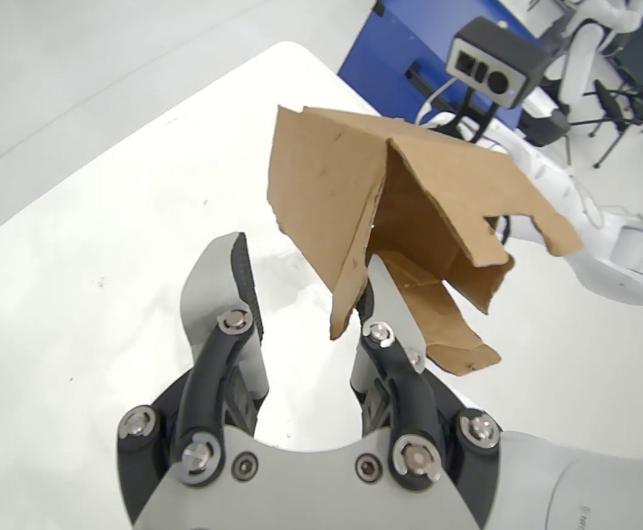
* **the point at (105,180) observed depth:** 14.9 inches.
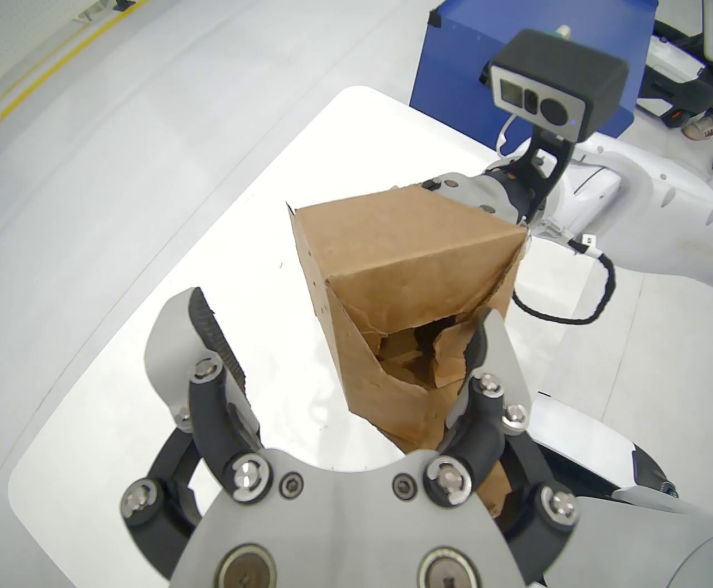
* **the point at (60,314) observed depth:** 45.3 inches.
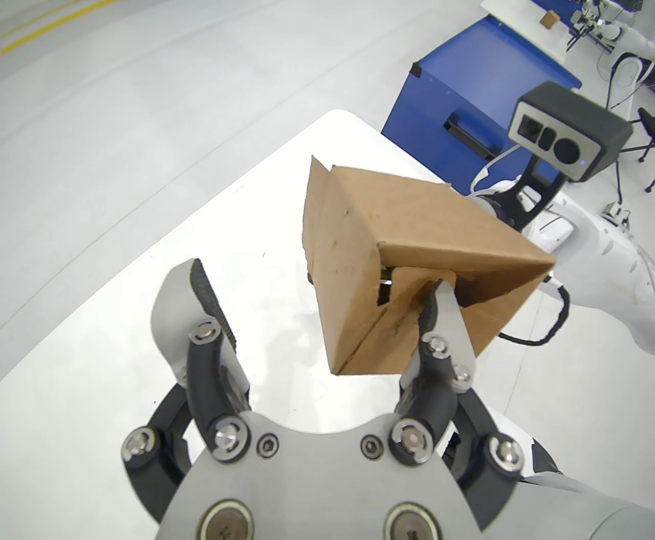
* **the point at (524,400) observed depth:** 46.5 inches.
